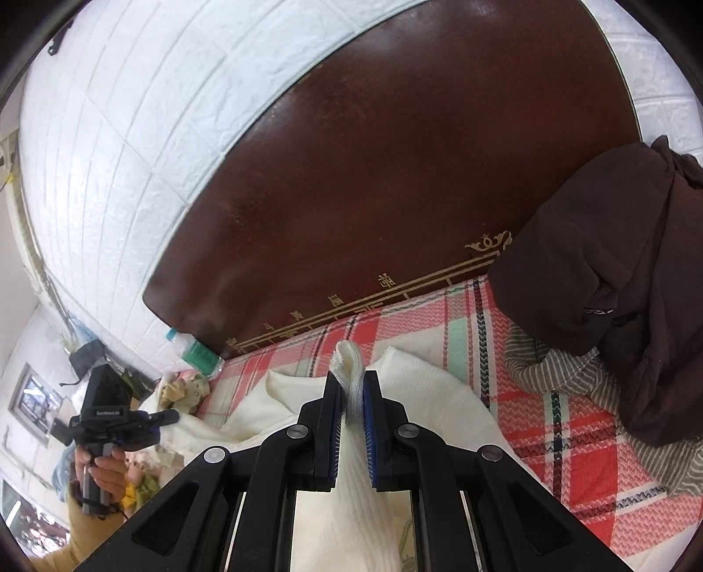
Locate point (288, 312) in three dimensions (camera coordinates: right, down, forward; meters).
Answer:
(-0.092, 0.005, 0.383)

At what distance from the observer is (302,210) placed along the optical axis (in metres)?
0.251

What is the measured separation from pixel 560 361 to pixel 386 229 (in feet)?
0.614

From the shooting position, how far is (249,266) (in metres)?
0.331

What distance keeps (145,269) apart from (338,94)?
0.494 m

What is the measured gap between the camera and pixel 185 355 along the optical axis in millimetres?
529

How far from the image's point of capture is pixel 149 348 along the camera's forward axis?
784 millimetres

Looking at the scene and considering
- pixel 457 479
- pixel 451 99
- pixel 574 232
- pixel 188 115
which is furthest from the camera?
pixel 188 115

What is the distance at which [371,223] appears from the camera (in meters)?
0.247

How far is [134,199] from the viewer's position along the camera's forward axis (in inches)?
11.86

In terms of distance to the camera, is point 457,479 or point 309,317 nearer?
point 457,479

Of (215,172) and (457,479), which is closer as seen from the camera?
(457,479)

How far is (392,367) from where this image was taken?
0.752 feet

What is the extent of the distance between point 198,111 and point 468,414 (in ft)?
1.237

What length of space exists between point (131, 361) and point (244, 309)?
1.208m

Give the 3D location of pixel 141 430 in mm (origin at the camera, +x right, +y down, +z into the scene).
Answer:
(-270, 155, 243)

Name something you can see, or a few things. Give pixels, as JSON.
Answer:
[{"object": "dark brown garment", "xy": [615, 273]}]

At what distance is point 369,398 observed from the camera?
99 mm
